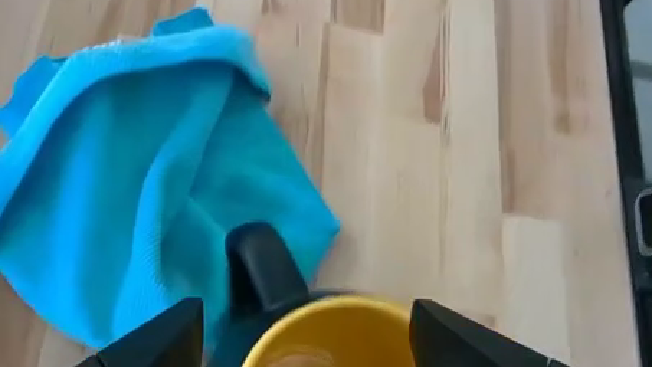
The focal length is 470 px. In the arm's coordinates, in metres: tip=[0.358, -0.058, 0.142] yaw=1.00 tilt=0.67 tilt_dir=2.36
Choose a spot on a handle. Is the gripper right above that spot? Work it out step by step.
Handle: at (265, 275)
Going straight down, the gripper lands at: (279, 342)
Error right in the image ≈ -0.003 m
Error up in the image ≈ 0.027 m
Image right, in the arm's axes = (cos(yaw), sin(yaw)) = (cos(1.00), sin(1.00)) = (0.540, 0.841)
Image up, in the arm's axes = (-sin(yaw), cos(yaw)) = (-0.841, 0.540)
Move = error right · image right + error up · image up = -0.003 · (0.540, 0.841) + 0.027 · (-0.841, 0.540) = (-0.024, 0.012) m
Target = tip + move = (0.358, -0.058) + (-0.024, 0.012) = (0.334, -0.046) m
Length of the move = √((-0.024)² + 0.012²) = 0.027 m
Lined up (within 0.02 m)? 0.027 ≥ 0.02, so no
